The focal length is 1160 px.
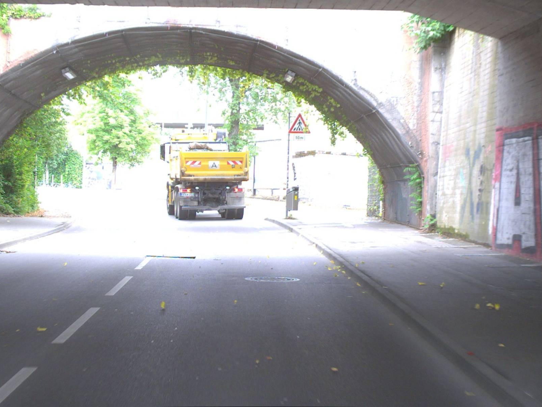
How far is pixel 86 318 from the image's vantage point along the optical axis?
42.6 feet

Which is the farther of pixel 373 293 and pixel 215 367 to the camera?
pixel 373 293

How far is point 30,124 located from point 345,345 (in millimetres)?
30223

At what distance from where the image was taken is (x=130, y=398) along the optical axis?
27.2ft

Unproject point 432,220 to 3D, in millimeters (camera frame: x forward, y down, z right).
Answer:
(32462, 479, 4495)

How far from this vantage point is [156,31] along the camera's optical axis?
3255 centimetres

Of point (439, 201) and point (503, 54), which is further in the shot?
point (439, 201)

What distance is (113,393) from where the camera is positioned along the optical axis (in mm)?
8378

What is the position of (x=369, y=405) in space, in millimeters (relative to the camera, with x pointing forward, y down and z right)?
(8181, 1409, 690)

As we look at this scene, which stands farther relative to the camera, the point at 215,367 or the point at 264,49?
the point at 264,49

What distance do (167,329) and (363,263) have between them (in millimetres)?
8887

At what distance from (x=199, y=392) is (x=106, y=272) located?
1096 cm

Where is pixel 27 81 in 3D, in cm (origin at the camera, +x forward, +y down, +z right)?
(3391, -354, -713)

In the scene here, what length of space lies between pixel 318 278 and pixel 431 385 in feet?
30.4

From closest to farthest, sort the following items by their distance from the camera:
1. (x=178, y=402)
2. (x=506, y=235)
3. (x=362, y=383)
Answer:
1. (x=178, y=402)
2. (x=362, y=383)
3. (x=506, y=235)

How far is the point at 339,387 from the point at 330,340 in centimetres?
268

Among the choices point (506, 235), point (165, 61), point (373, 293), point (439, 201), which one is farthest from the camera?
point (165, 61)

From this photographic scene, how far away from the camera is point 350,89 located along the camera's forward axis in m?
33.8

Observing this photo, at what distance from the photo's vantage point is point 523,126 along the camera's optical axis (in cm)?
2244

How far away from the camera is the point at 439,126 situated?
3197 cm

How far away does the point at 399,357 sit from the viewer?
10.3 m

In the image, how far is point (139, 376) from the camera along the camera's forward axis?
357 inches

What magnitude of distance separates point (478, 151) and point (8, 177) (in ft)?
68.3
